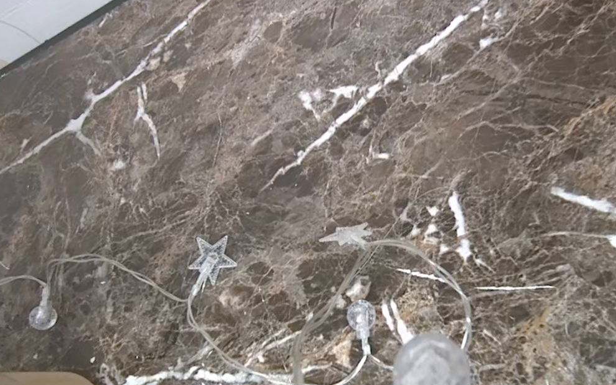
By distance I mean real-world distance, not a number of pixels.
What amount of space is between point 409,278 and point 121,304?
21.1 centimetres

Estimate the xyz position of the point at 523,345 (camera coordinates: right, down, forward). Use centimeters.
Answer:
(11.5, 7.6, 20.2)

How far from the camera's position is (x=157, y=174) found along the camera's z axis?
0.341 meters

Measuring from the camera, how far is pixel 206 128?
338 millimetres

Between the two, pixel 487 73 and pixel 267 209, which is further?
pixel 267 209

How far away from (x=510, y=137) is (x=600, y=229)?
7.0 centimetres

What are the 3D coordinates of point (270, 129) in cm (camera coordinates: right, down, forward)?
(-2.5, -4.0, 31.4)

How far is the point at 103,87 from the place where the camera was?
0.398 m

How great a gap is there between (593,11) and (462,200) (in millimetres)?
134

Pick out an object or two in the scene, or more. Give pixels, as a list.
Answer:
- clear ball bulb (432,374)

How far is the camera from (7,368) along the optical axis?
338mm

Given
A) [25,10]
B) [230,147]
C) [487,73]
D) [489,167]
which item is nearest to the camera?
[489,167]

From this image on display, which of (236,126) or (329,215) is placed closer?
(329,215)

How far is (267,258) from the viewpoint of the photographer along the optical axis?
28.0cm

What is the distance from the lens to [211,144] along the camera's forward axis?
331mm

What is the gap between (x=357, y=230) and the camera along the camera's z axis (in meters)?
0.261

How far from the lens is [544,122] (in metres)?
0.237

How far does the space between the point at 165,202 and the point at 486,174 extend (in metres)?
0.230
